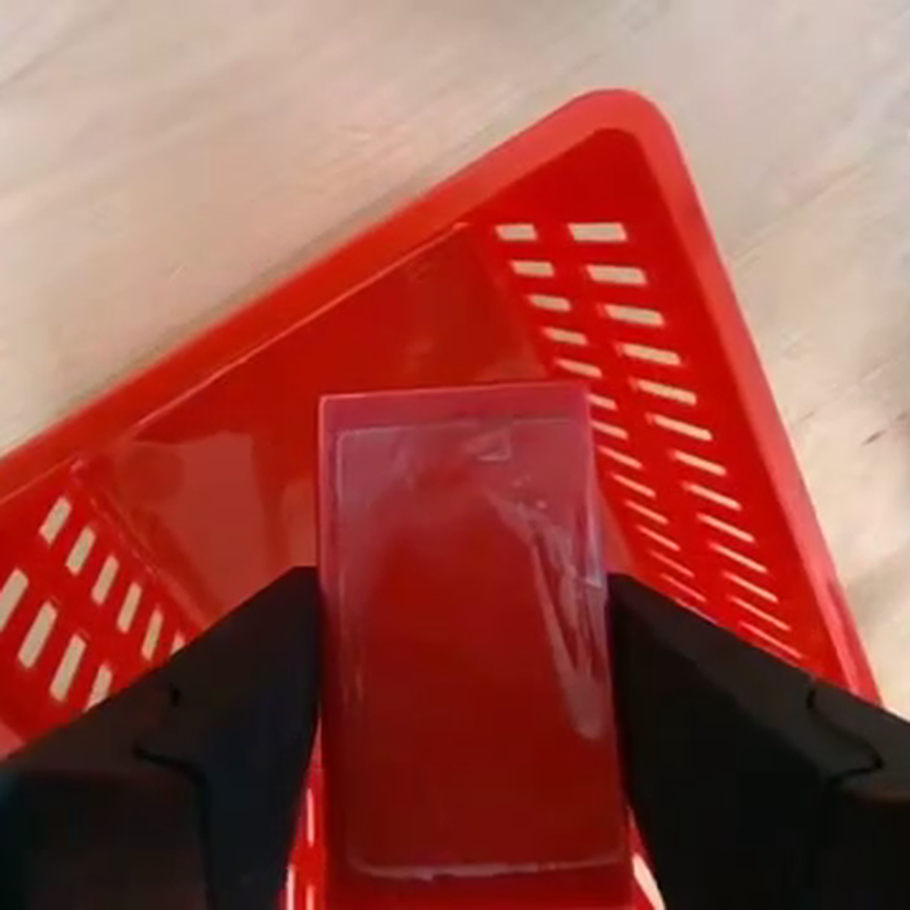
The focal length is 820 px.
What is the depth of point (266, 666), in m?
0.076
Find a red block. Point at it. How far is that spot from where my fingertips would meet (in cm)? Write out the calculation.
Where the fingertips would meet: at (454, 606), depth ≈ 11.0 cm
Red block: at (466, 607), depth ≈ 9.1 cm
Ahead = object depth - fingertip depth = 9.1 - 11.0 = -1.9 cm
Right of the fingertips ≈ 0.0 cm
Down from the fingertips ≈ -0.3 cm
Straight-line distance = √(ahead² + right² + down²) = √((-1.9)² + 0.0² + (-0.3)²) = 1.9 cm
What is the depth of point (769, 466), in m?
0.115
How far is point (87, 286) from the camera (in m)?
0.143
